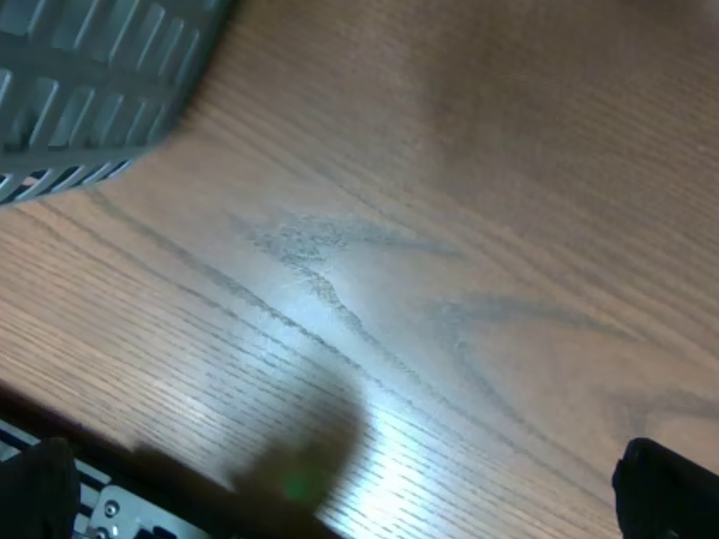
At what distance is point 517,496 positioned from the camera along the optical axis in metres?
0.323

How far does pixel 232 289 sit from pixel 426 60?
0.163 meters

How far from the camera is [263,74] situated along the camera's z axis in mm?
297

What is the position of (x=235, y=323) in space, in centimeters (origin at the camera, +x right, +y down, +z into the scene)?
(-7.2, 3.2, 32.2)

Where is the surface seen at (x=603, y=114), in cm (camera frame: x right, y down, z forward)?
(12.2, -7.8, 28.5)

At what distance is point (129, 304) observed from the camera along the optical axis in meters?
0.326

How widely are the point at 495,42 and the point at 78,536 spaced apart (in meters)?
0.360

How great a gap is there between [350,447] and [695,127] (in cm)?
25.0

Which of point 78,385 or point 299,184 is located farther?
point 78,385

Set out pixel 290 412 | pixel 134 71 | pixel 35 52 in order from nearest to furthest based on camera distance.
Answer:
pixel 35 52 → pixel 134 71 → pixel 290 412

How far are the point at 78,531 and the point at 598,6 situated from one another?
0.401 m

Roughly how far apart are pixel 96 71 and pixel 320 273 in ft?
0.508

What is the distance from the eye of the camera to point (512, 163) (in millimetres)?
293

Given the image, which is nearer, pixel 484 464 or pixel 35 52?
pixel 35 52

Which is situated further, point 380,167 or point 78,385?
point 78,385

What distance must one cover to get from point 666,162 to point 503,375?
5.43 inches

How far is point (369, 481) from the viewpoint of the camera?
1.086 ft

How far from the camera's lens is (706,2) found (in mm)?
272

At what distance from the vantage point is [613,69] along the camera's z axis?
28.1 centimetres

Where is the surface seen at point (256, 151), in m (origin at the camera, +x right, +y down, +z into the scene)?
(-0.057, -0.064, 0.304)

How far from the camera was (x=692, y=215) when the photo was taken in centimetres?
28.9

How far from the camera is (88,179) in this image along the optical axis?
26.1cm

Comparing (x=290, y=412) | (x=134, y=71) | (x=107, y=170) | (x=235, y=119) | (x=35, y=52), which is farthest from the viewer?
(x=290, y=412)
